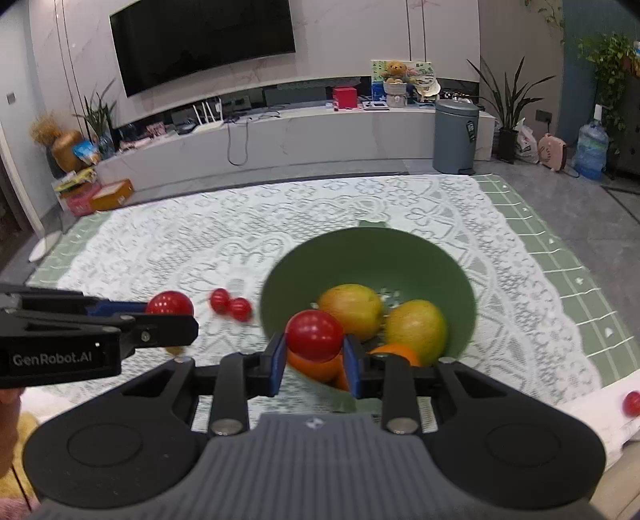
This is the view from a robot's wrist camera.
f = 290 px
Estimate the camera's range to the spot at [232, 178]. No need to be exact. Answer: About 1.8m from the camera.
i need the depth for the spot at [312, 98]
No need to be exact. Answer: That's 1.8m.
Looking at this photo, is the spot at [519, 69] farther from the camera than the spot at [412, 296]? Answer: yes
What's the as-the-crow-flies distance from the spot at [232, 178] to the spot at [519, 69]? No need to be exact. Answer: About 2.0m.
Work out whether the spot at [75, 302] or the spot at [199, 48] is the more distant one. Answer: The spot at [199, 48] is further away.
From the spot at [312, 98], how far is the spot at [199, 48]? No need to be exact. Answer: The distance is about 0.8m.
